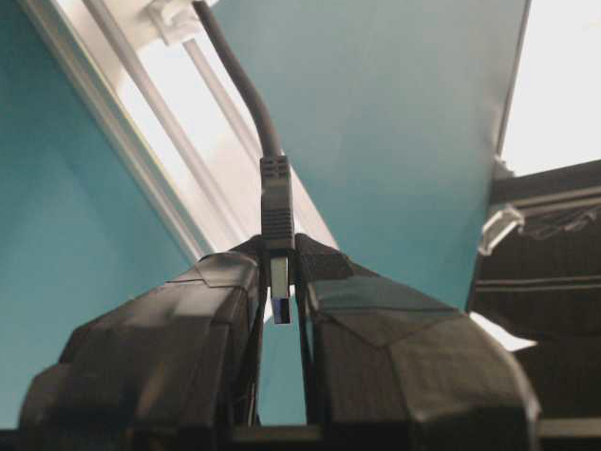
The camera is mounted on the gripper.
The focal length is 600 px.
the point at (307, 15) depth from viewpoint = 34.0 centimeters.
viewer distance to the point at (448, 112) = 40.6 centimeters.
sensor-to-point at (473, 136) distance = 42.0 centimeters.
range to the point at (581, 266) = 40.2 centimeters.
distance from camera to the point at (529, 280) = 41.9 centimeters.
